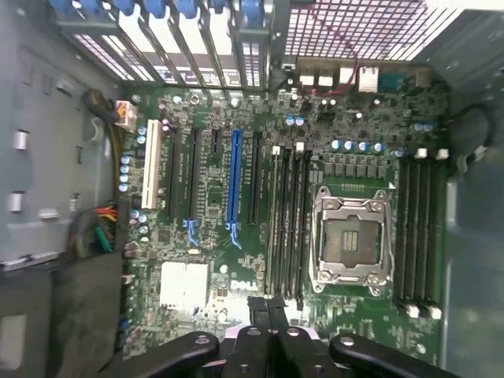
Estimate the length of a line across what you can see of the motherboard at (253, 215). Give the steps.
Real size ≈ 30.3 cm
Opposite edges: (132, 212), (443, 220)
Size in pixels = √((443 - 132)² + (220 - 212)²) = 311 px
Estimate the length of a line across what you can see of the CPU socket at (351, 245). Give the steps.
Real size ≈ 8.2 cm
Opposite edges: (349, 284), (354, 199)
Size in pixels = √((354 - 349)² + (284 - 199)²) = 85 px
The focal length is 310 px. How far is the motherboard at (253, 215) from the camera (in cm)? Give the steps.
Distance from the camera = focal length × real size / size in pixels = 310 × 30.3 / 311 = 30.2 cm
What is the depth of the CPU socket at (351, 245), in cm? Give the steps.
Distance from the camera = focal length × real size / size in pixels = 310 × 8.2 / 85 = 29.9 cm
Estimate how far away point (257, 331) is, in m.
0.103
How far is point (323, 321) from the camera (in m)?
0.299
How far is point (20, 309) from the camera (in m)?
0.179
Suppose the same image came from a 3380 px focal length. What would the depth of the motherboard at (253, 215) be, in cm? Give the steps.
Distance from the camera = focal length × real size / size in pixels = 3380 × 30.3 / 311 = 329.3 cm
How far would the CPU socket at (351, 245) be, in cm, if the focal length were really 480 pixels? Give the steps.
Distance from the camera = focal length × real size / size in pixels = 480 × 8.2 / 85 = 46.3 cm
